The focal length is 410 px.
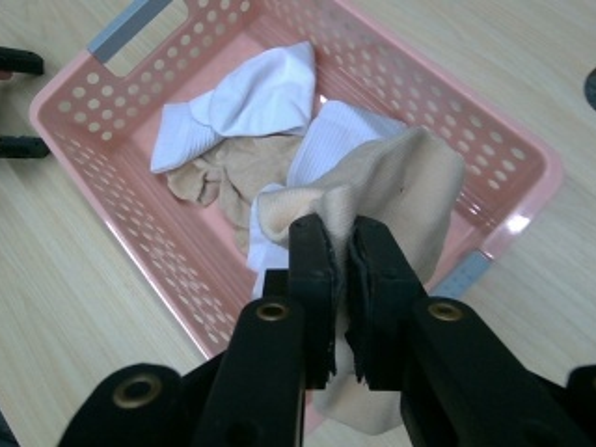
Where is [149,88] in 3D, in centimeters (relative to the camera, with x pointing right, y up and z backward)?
(-12.7, 11.6, -34.6)

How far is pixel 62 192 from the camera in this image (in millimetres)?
372

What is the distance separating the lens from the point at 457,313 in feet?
0.233

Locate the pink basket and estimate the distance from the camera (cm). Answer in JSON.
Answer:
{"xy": [138, 246], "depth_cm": 25.5}

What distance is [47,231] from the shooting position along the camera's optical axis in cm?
36.5

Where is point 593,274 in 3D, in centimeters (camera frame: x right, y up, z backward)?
(19.5, -3.4, -26.5)

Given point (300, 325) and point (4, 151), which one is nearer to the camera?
point (300, 325)

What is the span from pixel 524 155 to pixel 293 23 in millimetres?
218

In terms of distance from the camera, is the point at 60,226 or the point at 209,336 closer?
the point at 209,336

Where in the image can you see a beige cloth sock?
[388, 187]

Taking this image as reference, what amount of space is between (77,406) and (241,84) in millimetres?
288

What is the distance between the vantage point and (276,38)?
0.359m

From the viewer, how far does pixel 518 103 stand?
30.3 cm

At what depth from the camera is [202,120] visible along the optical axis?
327 millimetres

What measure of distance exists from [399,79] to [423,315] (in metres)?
0.238

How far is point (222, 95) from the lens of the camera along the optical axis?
322 mm

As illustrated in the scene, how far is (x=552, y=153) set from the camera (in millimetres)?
209

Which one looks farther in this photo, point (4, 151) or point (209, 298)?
point (4, 151)

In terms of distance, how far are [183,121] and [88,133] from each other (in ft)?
0.259
